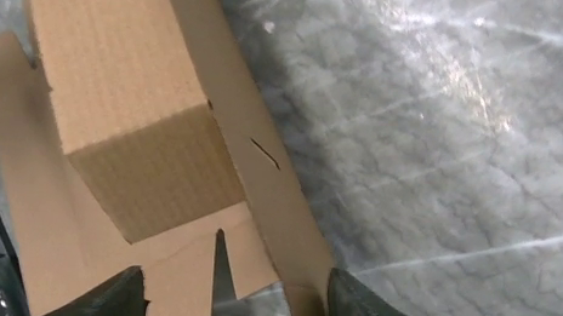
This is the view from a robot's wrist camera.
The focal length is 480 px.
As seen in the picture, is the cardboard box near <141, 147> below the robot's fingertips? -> No.
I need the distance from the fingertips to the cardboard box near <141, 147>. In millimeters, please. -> About 50mm.
